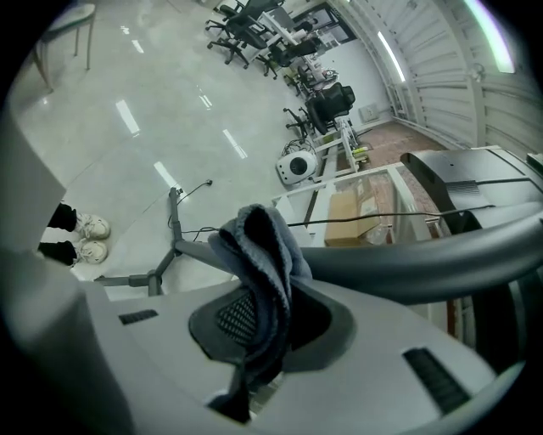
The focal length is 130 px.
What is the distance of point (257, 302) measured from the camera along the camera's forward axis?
0.270 feet

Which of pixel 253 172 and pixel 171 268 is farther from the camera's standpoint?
pixel 253 172

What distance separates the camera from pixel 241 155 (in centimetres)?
115.8

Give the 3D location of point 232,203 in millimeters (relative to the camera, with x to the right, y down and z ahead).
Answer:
(-321, -81, 956)

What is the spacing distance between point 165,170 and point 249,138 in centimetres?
98.3

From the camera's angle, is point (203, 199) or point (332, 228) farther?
point (203, 199)

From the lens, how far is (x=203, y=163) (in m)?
0.85

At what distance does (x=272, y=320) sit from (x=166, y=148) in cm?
106.5

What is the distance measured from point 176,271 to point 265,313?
0.74 metres

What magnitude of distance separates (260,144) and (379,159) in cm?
198.3

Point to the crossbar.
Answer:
(406,264)

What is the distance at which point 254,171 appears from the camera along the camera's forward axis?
1223 millimetres

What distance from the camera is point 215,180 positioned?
890 millimetres

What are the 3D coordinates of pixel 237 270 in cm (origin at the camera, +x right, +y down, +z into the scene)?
(-2.5, 3.8, 7.9)

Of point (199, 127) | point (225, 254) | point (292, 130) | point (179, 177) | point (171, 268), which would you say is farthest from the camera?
point (292, 130)

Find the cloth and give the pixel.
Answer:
(262, 251)

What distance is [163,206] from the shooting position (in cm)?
58.9

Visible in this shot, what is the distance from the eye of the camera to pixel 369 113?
2.88 meters

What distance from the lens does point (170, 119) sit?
685 millimetres
